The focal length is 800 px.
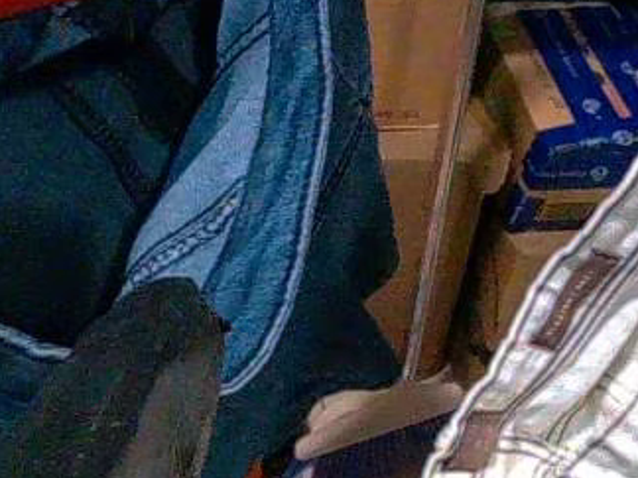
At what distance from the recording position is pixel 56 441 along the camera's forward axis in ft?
0.227

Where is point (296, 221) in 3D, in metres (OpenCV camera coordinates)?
(-0.007, -0.006, 0.261)

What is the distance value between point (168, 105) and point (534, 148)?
0.664 meters

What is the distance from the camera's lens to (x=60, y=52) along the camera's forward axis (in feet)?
0.957

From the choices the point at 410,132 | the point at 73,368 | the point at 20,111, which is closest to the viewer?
the point at 73,368

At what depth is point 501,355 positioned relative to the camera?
1.197 feet

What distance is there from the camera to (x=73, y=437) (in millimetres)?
69

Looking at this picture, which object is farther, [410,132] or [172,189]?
[410,132]

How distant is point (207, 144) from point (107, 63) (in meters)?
0.052

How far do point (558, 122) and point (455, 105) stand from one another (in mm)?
208

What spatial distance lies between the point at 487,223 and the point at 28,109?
2.608 ft

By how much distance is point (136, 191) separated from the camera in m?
0.321

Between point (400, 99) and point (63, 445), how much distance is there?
0.857 m

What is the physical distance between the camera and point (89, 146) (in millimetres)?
307

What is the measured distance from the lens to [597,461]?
12.01 inches

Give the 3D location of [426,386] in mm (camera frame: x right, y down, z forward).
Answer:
(137, 189, 1006)

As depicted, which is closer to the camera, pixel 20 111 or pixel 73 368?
pixel 73 368

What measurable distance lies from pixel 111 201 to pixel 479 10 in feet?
1.701

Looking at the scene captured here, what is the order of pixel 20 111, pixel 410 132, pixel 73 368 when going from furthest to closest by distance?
pixel 410 132
pixel 20 111
pixel 73 368

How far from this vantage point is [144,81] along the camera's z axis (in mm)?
321

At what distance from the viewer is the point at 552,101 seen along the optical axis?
0.934 meters

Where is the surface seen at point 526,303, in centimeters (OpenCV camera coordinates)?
(9.4, 2.9, 35.4)

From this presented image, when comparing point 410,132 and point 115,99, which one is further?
point 410,132
